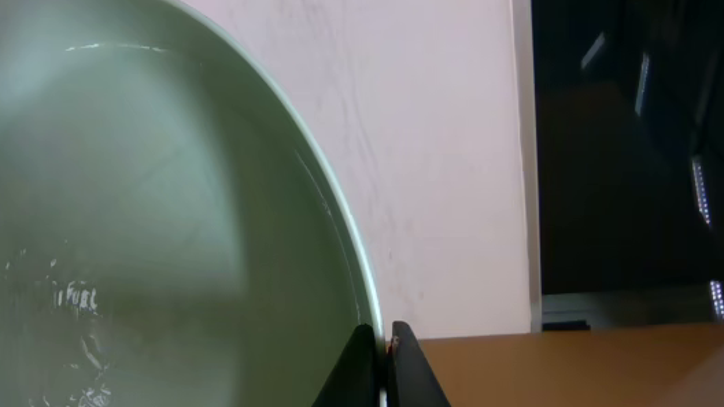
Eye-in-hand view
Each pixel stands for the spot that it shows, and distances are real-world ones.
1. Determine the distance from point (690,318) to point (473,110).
About 72.9cm.
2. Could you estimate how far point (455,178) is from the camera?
About 62.6cm.
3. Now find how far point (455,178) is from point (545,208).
About 18.2cm.
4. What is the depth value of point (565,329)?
About 92.3cm.
